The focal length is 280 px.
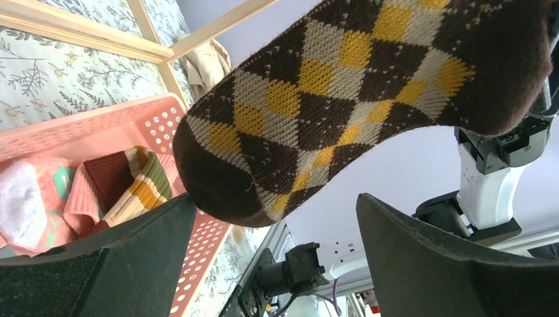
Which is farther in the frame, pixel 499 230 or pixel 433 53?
pixel 499 230

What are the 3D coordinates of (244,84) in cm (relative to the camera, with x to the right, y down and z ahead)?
(-1.3, -2.9, 10.5)

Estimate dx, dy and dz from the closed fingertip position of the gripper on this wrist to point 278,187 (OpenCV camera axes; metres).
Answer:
(0.001, -0.007, -0.026)

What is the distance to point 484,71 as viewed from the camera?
0.329 ft

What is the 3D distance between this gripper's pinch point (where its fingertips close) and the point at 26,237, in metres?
0.23

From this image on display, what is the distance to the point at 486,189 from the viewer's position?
355 millimetres

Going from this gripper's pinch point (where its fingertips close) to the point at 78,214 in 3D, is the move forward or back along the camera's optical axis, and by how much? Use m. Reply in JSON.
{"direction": "forward", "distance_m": 0.116}

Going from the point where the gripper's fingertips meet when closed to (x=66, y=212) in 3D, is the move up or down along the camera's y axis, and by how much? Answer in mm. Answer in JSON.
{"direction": "down", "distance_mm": 28}

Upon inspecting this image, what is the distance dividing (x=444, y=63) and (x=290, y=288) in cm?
53.0

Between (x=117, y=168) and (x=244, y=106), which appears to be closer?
(x=244, y=106)

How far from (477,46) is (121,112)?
336 millimetres

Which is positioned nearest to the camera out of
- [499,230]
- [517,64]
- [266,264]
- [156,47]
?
[517,64]

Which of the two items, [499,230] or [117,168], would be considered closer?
[117,168]

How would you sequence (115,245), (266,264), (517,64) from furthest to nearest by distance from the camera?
(266,264) > (517,64) > (115,245)

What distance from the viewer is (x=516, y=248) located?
0.79m

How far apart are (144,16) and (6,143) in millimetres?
439

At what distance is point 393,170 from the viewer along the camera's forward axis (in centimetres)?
82.4

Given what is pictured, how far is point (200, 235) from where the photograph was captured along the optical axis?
42.3 cm

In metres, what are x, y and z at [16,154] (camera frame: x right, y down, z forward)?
(-0.232, -0.006, 0.245)

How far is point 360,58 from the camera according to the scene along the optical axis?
0.09 meters

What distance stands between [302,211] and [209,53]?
20.69 inches

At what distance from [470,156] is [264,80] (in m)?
0.32

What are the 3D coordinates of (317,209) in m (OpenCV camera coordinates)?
(0.114, 0.148, 0.885)

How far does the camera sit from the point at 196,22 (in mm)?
838

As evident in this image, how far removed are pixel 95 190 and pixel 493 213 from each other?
51.8 centimetres

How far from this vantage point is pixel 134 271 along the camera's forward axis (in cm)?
8.6

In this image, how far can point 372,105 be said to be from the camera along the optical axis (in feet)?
0.34
